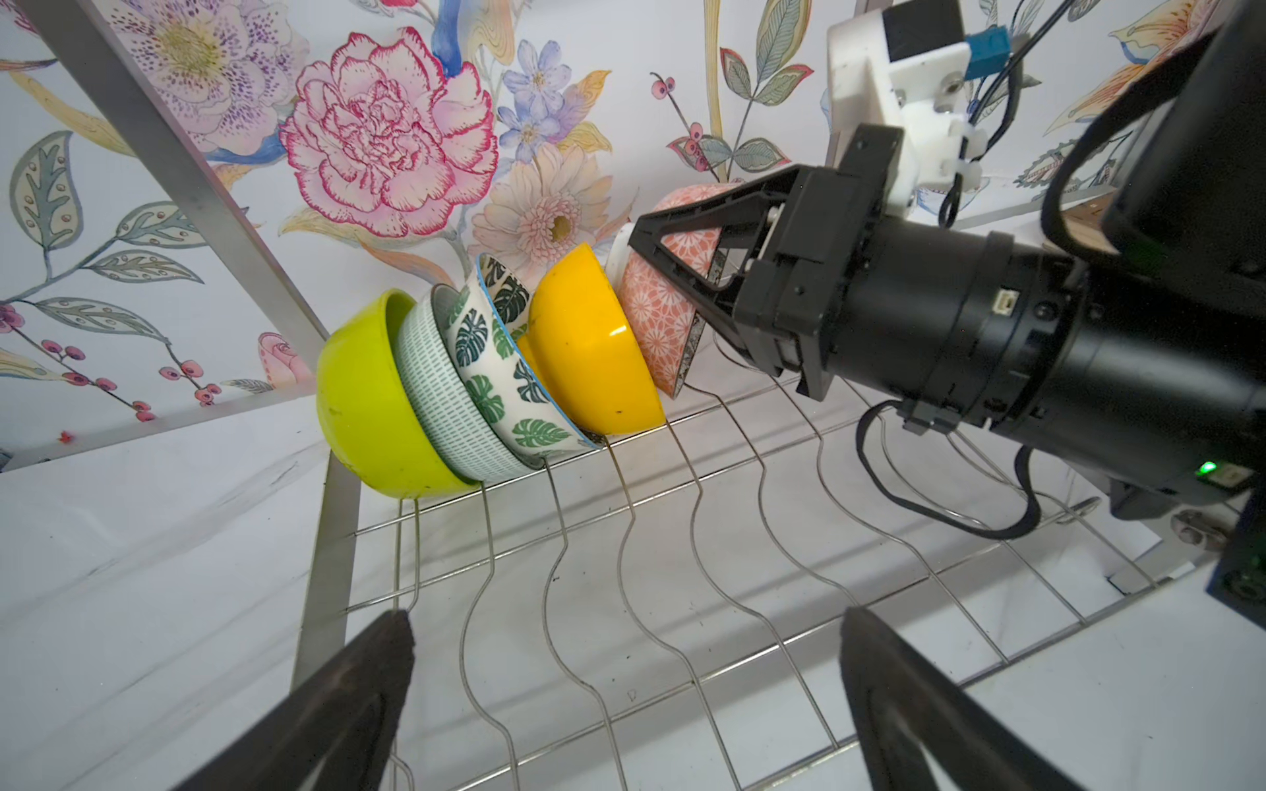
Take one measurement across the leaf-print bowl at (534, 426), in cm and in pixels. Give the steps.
True size ≈ 8.7 cm
Edges: (454, 302), (555, 454)
Size in the image = √((555 − 454)² + (454 − 302)²) = 182 px
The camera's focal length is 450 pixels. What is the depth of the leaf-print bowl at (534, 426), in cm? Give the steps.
Depth = focal length × true size / size in the image = 450 × 8.7 / 182 = 21.5 cm
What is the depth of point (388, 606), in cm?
25.7
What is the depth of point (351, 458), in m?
0.210
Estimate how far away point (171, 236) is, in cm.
34.2
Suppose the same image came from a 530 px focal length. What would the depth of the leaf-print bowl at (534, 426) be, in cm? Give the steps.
Depth = focal length × true size / size in the image = 530 × 8.7 / 182 = 25.3 cm
